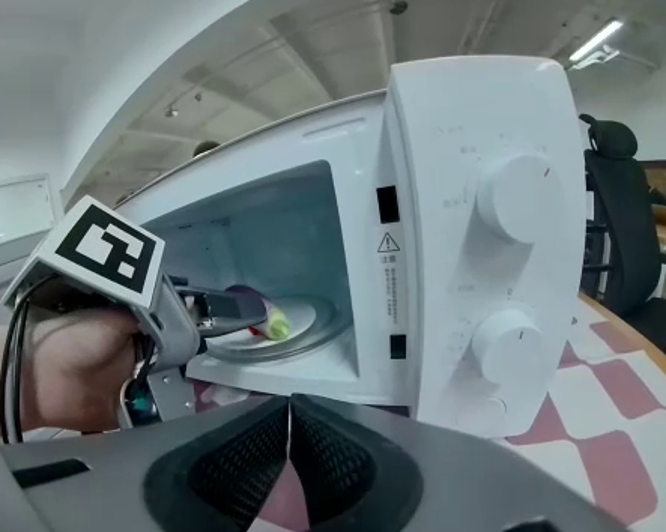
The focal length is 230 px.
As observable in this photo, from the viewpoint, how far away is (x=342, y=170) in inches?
5.60

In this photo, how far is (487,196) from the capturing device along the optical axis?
0.093 m

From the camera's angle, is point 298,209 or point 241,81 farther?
point 241,81

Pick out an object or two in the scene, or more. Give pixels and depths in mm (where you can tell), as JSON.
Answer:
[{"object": "microwave", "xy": [474, 250], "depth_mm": 108}, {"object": "eggplant", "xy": [275, 319]}]

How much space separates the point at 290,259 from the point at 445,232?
1.184 feet

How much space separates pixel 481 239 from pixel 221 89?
171.69 inches

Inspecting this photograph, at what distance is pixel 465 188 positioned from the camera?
102 mm

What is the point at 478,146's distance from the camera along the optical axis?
3.75 inches

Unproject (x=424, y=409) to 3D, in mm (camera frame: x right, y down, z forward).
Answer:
(66, 96, 137)

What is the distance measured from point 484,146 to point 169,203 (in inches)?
9.37

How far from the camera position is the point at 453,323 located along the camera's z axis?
0.120 metres

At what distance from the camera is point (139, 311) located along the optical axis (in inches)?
3.70

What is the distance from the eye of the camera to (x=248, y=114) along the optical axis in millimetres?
3844

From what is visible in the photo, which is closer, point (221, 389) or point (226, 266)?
point (221, 389)

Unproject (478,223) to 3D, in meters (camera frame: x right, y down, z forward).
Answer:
(0.072, -0.021, 0.105)

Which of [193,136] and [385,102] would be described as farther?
[193,136]

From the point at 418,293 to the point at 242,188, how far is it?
0.145 m

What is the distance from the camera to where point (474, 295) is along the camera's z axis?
113 mm
